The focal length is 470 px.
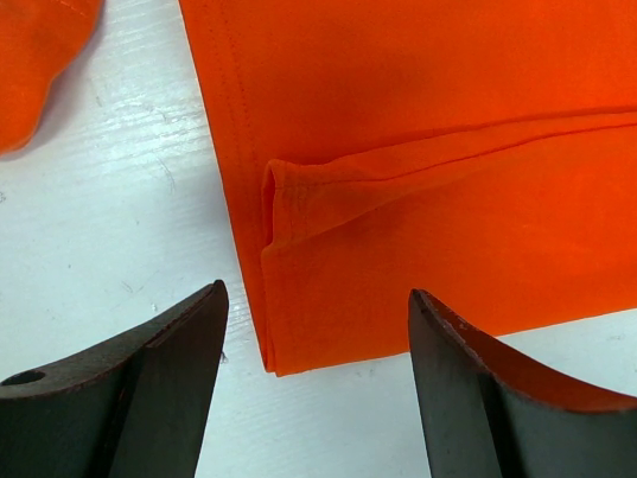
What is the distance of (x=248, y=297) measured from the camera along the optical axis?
228mm

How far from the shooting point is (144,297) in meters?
0.226

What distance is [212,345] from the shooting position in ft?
0.446

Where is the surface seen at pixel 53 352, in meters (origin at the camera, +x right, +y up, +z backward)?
(-0.128, -0.055, -0.227)

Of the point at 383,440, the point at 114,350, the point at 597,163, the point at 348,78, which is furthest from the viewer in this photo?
the point at 383,440

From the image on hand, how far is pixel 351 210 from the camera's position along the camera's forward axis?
0.673 feet

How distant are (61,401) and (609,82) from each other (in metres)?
0.259

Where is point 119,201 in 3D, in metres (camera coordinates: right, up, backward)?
(-0.090, 0.017, -0.214)

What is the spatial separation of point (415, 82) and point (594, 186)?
0.110m

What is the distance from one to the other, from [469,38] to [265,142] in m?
0.105

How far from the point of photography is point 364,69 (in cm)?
21.0

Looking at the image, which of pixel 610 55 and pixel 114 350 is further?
pixel 610 55

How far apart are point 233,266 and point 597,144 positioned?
0.630 feet

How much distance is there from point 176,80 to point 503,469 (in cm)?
19.4

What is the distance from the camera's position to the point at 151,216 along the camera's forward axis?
0.217 meters

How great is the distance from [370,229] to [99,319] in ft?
0.454

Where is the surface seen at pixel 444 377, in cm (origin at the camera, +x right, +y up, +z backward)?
(2.8, -3.1, -10.1)

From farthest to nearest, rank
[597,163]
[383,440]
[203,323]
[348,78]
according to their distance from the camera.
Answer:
[383,440] > [597,163] > [348,78] > [203,323]

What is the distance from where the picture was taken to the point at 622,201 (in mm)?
238

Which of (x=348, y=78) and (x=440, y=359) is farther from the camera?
(x=348, y=78)

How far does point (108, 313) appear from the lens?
0.226m

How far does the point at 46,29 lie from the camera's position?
0.176 m

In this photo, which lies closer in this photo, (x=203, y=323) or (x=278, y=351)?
(x=203, y=323)
